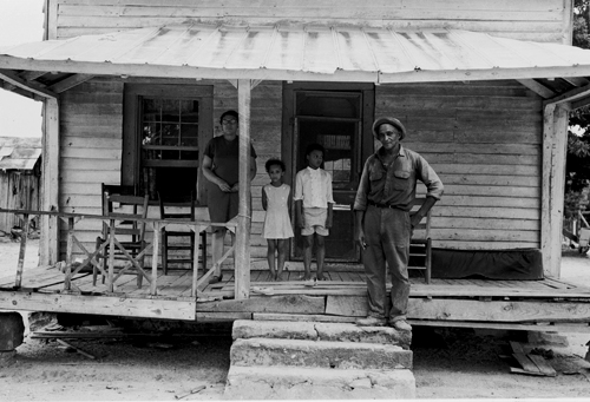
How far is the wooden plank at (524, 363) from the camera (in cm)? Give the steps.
Endpoints: (516, 352), (534, 373)
Real size ≈ 30.1 cm
Size in pixels = √((534 - 516)² + (373 - 352)²) = 28 px
Focal length ≈ 600 px
Depth = focal length × real size / size in pixels = 600 × 30.1 / 28 = 645.0 cm
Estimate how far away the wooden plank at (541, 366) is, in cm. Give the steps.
Endpoints: (527, 355), (556, 375)
Real size ≈ 38.2 cm
Size in pixels = √((556 - 527)² + (375 - 355)²) = 35 px
Depth = focal length × real size / size in pixels = 600 × 38.2 / 35 = 654.9 cm
